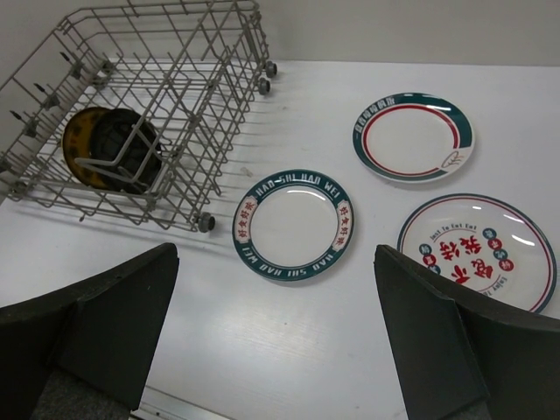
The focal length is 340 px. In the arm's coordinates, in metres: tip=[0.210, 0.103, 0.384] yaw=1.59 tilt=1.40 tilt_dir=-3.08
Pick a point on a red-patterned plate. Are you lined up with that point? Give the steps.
Red-patterned plate: pixel (477, 249)
Spot straight below the gripper: (345, 355)
Gap right in the image ≈ 0.198 m
Gap up in the image ≈ 0.134 m
Image right, in the arm's axes = (cos(yaw), sin(yaw)) = (cos(1.59), sin(1.59)) = (-0.019, 1.000)
Image up, in the arm's axes = (-sin(yaw), cos(yaw)) = (-1.000, -0.019)
Move = gap right × image right + gap up × image up = 0.198 × (-0.019, 1.000) + 0.134 × (-1.000, -0.019) = (-0.138, 0.195) m
Target = tip + move = (0.210, 0.103) + (-0.138, 0.195) = (0.072, 0.298) m
Length of the move = √((-0.138)² + 0.195²) = 0.239 m
Lined up (within 0.02 m)? 0.239 ≥ 0.02, so no
